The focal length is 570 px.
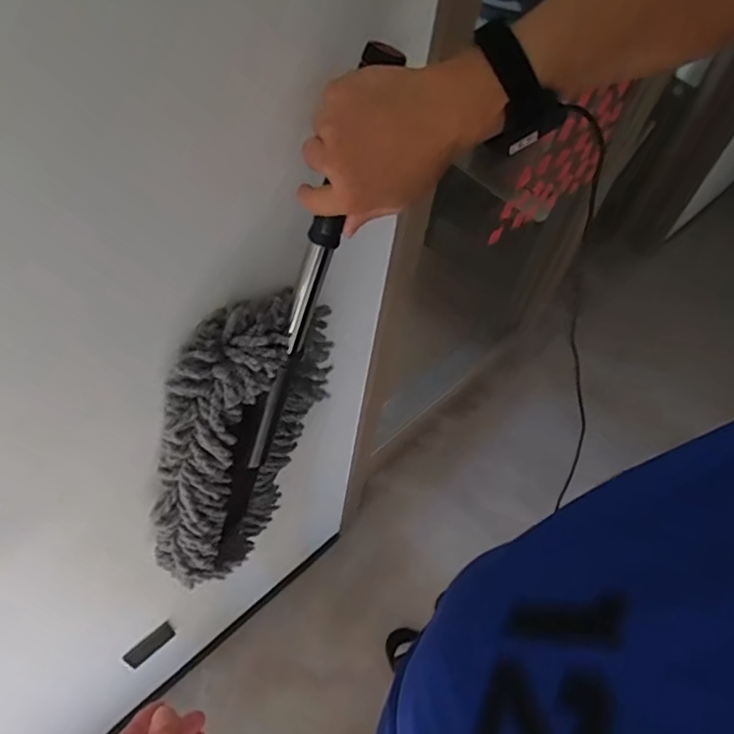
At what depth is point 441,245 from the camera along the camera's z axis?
2.069 metres

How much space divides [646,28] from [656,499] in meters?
0.298

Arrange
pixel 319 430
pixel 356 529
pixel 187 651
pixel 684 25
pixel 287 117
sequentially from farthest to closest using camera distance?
1. pixel 356 529
2. pixel 319 430
3. pixel 187 651
4. pixel 287 117
5. pixel 684 25

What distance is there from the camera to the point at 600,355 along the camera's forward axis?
85.58 inches

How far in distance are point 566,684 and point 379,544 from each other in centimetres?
156.2

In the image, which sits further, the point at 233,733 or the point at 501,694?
the point at 233,733

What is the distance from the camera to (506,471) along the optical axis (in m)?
1.817

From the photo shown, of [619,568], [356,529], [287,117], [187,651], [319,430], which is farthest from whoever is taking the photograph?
[356,529]

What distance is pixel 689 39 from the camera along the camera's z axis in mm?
358

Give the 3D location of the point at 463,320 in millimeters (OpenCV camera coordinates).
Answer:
(384, -185, 2245)

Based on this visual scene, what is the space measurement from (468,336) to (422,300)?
265mm

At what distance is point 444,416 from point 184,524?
1171mm

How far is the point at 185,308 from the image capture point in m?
0.733

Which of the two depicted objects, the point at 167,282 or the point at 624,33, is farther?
the point at 167,282

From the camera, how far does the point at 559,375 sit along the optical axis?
1775mm

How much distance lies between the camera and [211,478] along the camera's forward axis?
66.7 cm

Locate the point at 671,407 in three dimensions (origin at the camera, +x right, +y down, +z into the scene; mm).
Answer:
(1174, 154, 2147)

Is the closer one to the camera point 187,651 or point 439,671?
point 439,671

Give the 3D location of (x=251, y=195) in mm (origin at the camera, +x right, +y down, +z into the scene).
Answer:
(-126, -189, 634)

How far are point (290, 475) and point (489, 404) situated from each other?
2.447ft

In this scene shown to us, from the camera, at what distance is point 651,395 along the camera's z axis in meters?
2.185

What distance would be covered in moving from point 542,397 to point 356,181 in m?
1.498

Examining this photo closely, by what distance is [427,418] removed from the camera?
1.775 metres
